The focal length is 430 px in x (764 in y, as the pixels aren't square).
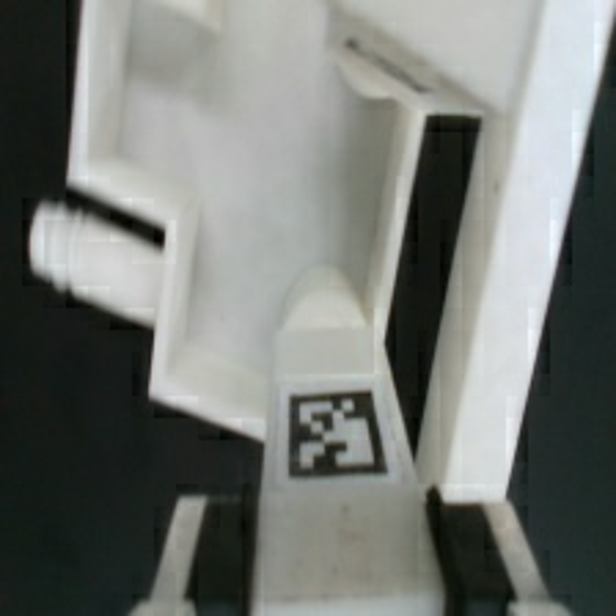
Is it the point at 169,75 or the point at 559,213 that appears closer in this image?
the point at 559,213

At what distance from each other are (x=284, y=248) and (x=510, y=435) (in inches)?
3.21

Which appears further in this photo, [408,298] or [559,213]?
[408,298]

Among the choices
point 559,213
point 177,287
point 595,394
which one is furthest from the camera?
point 595,394

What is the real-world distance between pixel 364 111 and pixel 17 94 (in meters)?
0.120

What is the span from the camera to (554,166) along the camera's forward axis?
123 millimetres

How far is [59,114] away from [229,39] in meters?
0.061

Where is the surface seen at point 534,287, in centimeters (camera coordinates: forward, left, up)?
(12.7, -6.5, 0.3)

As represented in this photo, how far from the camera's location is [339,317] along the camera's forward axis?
14.5cm

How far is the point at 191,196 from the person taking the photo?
0.151m

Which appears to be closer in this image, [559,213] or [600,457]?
[559,213]

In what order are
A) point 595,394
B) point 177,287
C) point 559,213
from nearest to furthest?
point 559,213 < point 177,287 < point 595,394

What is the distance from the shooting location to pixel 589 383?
16.4cm

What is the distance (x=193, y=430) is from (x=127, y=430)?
0.025 m

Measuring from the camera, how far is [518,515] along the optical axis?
17.0 cm

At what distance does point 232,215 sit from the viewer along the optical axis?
154 mm

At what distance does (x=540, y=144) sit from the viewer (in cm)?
12.2

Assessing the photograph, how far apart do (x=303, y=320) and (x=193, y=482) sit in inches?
2.36

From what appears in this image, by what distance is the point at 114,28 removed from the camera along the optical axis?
14.2 centimetres

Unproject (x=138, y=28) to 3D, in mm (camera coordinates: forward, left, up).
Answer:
(146, 58, 52)

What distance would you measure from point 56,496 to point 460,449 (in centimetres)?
15.0

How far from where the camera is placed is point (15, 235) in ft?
0.513

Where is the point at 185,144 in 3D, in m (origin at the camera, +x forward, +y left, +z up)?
(0.151, 0.044, 0.031)
